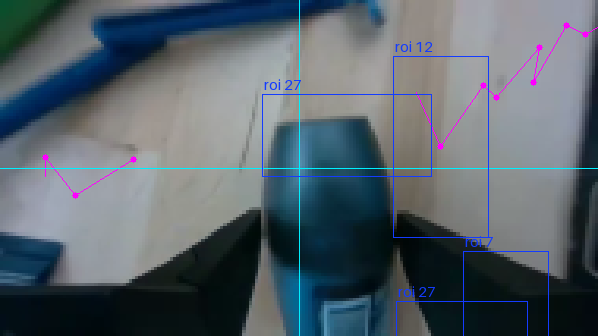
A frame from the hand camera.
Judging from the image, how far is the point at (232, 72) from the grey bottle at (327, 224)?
Approximately 8.9 cm

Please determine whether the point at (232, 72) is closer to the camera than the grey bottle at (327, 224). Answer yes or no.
No

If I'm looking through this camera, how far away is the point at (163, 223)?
Approximately 13.3 cm

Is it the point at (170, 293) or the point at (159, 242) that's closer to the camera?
The point at (170, 293)

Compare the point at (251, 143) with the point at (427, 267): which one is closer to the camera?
The point at (427, 267)

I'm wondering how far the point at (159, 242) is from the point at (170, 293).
Approximately 9.8 cm

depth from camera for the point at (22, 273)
Approximately 12.2 cm

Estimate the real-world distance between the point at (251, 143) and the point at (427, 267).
Approximately 8.7 cm

